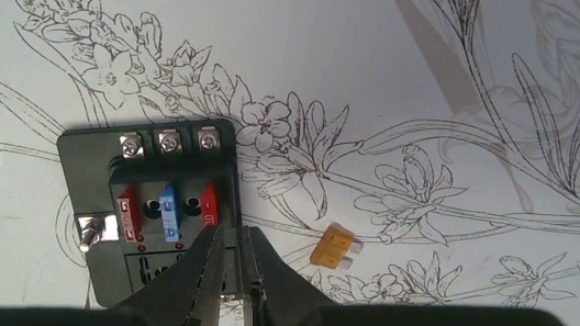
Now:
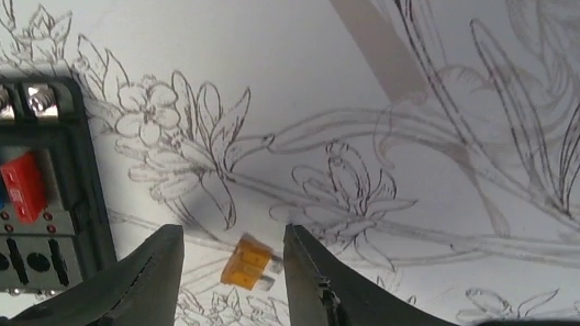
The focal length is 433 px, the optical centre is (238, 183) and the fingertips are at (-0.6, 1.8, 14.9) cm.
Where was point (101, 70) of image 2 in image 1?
[230, 92]
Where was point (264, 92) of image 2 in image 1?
[358, 108]
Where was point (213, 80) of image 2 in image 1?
[320, 99]
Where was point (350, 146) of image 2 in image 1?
[421, 147]
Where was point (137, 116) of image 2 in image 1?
[255, 128]
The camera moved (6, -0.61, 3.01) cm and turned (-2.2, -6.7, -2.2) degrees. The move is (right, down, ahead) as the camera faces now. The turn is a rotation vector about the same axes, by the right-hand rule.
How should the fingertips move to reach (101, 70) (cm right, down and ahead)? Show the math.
Same point in image 1: (230, 92)
Lens distortion: small
Corrected for the turn = (230, 92) rotated by (2.2, 6.7, 2.2) degrees = (285, 75)
Parallax in x = 285 - 101 = 184 px
Pixels from centre = 285 - 238 = 47 px
Depth = (focal length * move right - pixels from centre * move ahead) / parallax = (433 * 6 - 47 * 3.01) / 184 = (2598 - 141.47) / 184 = 2456.53 / 184 = 13.4 cm
Right of the camera = (x - centre x) * depth / focal length = (101 - 238) * 13.4 / 433 = -4.2 cm
Down from the camera = (y - centre y) * depth / focal length = (70 - 183) * 13.4 / 433 = -3.5 cm
Offset = (right, down, depth) - fingertips = (-4.2, -3.5, 13.4) - (-0.6, 1.8, 14.9) = (-3.6, -5.3, -1.5) cm
Between the fingers? no
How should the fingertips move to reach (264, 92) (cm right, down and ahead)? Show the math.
Same point in image 1: (358, 108)
Lens distortion: small
Corrected for the turn = (358, 108) rotated by (2.2, 6.7, 2.2) degrees = (419, 93)
Parallax in x = 419 - 264 = 155 px
Pixels from centre = 419 - 238 = 181 px
Depth = (focal length * move right - pixels from centre * move ahead) / parallax = (433 * 6 - 181 * 3.01) / 155 = (2598 - 544.81) / 155 = 2053.19 / 155 = 13.2 cm
Right of the camera = (x - centre x) * depth / focal length = (264 - 238) * 13.2 / 433 = 0.8 cm
Down from the camera = (y - centre y) * depth / focal length = (92 - 183) * 13.2 / 433 = -2.8 cm
Offset = (right, down, depth) - fingertips = (0.8, -2.8, 13.2) - (-0.6, 1.8, 14.9) = (1.4, -4.6, -1.7) cm
Between the fingers? no
